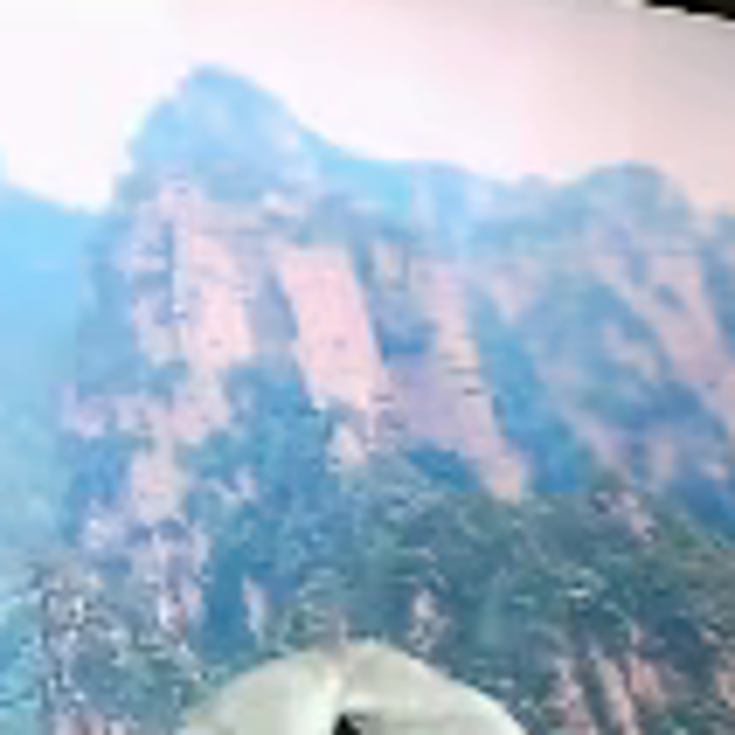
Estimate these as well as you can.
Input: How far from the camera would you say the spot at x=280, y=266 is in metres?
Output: 0.727 m
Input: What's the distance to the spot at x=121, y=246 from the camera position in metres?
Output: 0.693 m
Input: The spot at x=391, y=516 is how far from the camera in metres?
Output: 0.661 m
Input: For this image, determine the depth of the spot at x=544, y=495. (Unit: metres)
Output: 0.707 m
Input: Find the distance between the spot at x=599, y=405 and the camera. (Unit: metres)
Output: 0.760 m
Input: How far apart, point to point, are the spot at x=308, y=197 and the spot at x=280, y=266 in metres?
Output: 0.050 m
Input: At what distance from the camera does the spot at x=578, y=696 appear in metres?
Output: 0.651 m
